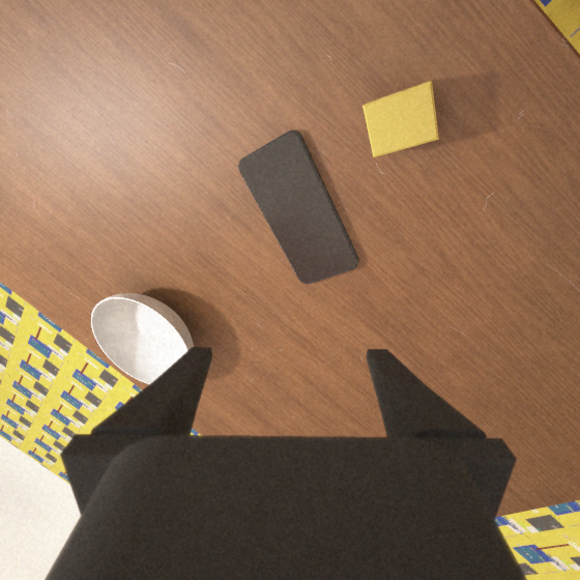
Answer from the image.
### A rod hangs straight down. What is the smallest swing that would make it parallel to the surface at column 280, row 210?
Roughly 90 deg.

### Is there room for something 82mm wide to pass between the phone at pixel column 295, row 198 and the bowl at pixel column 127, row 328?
Yes.

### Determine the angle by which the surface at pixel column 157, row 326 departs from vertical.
Roughly 90 deg.

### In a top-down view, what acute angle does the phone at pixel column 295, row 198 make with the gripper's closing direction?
Roughly 61 deg.

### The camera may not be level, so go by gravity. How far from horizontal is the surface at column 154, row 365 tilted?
Roughly 49 deg.

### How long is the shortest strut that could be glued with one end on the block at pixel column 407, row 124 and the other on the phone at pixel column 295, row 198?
Roughly 54mm.

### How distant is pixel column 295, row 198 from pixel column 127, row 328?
Roughly 336mm.

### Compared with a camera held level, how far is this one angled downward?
Roughly 54 deg.

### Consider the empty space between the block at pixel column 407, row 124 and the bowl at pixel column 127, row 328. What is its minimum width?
Roughly 299mm.

